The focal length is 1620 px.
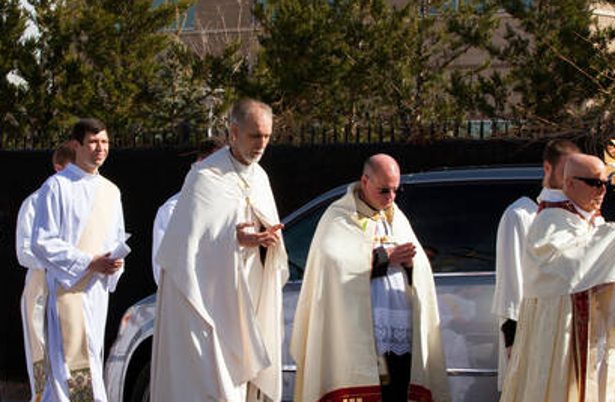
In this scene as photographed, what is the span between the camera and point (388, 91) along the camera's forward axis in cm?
2230

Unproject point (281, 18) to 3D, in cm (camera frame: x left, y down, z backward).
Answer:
(35, -251, -2229)

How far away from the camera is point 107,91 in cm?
2309

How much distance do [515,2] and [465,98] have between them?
56.3 inches

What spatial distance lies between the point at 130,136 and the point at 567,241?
931 cm

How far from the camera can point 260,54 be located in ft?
73.7

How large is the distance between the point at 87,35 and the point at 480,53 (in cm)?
965

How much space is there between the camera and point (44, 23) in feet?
77.3

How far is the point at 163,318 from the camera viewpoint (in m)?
9.14

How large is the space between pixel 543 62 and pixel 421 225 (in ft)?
36.5

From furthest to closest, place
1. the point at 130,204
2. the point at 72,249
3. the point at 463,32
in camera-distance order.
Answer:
the point at 463,32 > the point at 130,204 > the point at 72,249

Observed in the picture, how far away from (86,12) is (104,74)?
0.93 m

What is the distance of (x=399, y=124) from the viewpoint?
659 inches

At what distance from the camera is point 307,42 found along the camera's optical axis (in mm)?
22317

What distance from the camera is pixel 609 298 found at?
26.5 ft

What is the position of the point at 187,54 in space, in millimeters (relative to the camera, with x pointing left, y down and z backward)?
(1781, -2161, -23966)

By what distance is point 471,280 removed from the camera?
9.33 meters

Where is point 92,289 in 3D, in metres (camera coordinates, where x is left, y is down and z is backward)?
(1.32, 0.55, -10.00)

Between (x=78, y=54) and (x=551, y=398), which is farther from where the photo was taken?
(x=78, y=54)

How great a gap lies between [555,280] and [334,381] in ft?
4.88

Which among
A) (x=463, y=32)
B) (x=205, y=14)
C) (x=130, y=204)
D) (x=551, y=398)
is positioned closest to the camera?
(x=551, y=398)

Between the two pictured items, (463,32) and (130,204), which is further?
(463,32)
